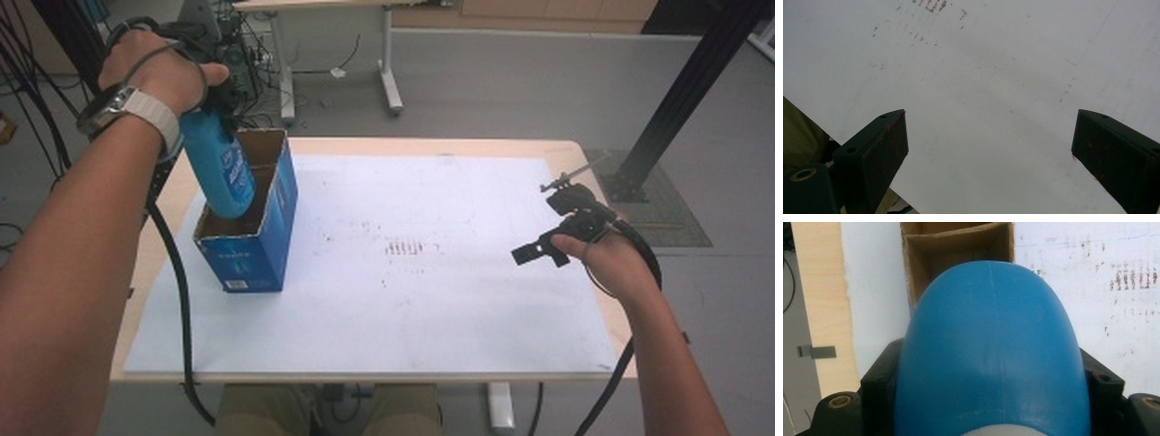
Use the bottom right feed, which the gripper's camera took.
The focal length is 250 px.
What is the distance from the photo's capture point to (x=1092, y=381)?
8.1 centimetres

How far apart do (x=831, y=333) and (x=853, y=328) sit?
1.80 inches

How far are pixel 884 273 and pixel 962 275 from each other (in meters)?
0.34

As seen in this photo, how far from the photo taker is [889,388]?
0.07m

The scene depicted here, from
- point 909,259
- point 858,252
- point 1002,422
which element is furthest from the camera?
point 858,252

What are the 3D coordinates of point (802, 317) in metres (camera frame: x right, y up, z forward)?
(-0.764, 0.054, 1.055)

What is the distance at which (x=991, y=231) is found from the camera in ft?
0.80

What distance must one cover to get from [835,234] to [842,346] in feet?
0.61

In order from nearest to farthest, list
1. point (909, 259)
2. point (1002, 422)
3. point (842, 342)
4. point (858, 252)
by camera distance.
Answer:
point (1002, 422), point (909, 259), point (858, 252), point (842, 342)

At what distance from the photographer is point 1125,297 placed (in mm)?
407

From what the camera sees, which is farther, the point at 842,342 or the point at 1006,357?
the point at 842,342

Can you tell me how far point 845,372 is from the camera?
425 millimetres

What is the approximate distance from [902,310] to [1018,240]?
216 millimetres

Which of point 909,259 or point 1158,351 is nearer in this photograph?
point 909,259

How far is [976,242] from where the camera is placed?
30.1 centimetres

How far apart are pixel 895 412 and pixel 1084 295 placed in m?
0.40

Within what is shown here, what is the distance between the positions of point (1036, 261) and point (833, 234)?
33.2cm

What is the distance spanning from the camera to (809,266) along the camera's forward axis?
0.40 m

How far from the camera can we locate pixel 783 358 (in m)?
1.08

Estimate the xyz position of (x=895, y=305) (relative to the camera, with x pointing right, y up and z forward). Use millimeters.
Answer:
(-128, 38, 401)

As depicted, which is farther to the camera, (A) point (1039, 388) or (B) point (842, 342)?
(B) point (842, 342)

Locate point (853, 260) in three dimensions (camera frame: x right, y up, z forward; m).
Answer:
(-0.193, 0.111, 0.390)

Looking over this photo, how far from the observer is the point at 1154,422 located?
0.06 m
